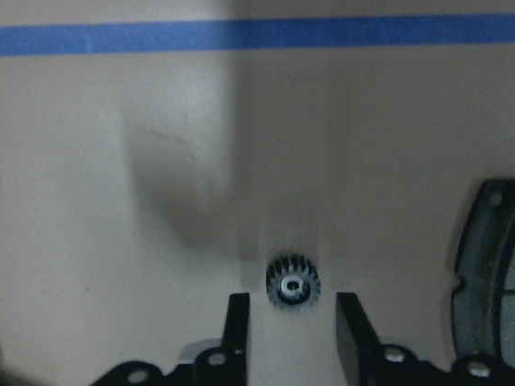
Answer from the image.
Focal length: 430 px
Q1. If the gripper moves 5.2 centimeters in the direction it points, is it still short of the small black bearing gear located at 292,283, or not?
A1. no

